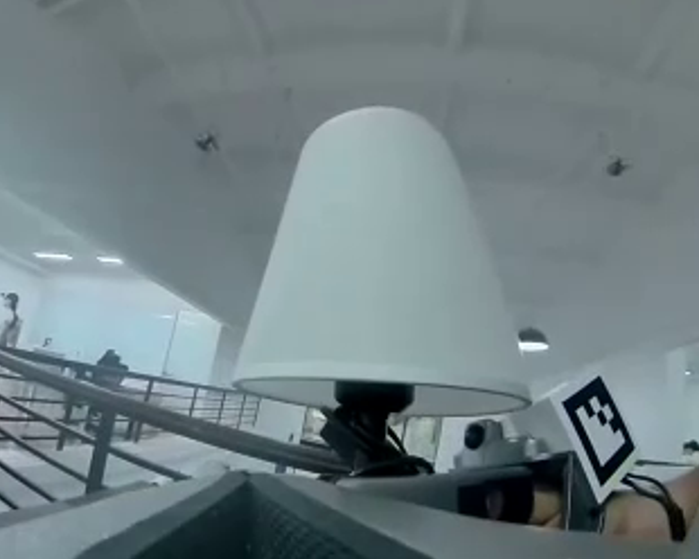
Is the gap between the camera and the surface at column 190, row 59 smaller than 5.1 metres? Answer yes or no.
yes
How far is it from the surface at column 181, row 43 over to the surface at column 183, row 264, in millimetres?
2688 millimetres
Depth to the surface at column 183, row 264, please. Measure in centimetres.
About 412.2 centimetres.
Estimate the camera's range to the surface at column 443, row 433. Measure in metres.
7.256 metres or so.
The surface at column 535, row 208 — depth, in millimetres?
Looks like 4149 millimetres.
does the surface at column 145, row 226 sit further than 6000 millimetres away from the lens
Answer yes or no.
no
